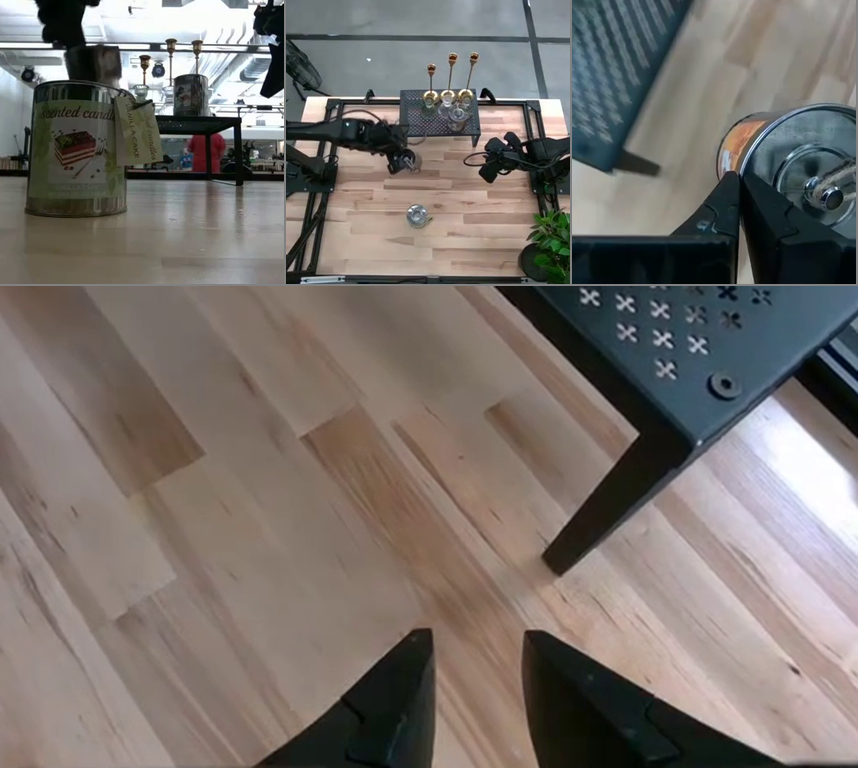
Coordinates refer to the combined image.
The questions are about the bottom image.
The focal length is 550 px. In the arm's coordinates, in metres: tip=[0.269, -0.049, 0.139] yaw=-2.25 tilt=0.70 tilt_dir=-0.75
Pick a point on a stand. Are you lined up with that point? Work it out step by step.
Stand: at (695, 337)
Where the gripper would land if lowered vertically: (438, 706)
Error right in the image: about 0.069 m
Error up in the image: about 0.101 m
Image right, in the arm's axes = (cos(yaw), sin(yaw)) = (cos(-2.25), sin(-2.25)) = (-0.628, -0.778)
Image up, in the arm's axes = (-sin(yaw), cos(yaw)) = (0.778, -0.628)
Move = error right * image right + error up * image up = 0.069 * (-0.628, -0.778) + 0.101 * (0.778, -0.628) = (0.035, -0.117) m
New position = tip + move = (0.269, -0.049) + (0.035, -0.117) = (0.304, -0.166) m
Distance to move = sqrt(0.035^2 + (-0.117)^2) = 0.122 m
Lined up (within 0.02 m)? 0.122 >= 0.02, so no
